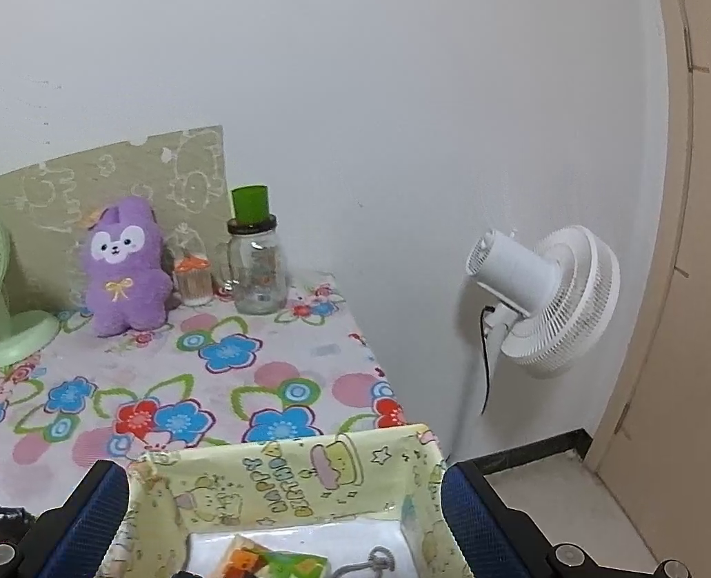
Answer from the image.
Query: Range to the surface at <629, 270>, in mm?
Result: 978
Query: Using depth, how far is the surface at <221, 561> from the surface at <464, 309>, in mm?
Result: 750
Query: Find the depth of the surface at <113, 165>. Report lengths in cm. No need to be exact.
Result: 60
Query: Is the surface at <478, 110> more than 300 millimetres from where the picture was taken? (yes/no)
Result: yes
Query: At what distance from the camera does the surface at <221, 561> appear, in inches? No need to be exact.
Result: 9
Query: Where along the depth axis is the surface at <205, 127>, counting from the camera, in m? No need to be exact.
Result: 0.63
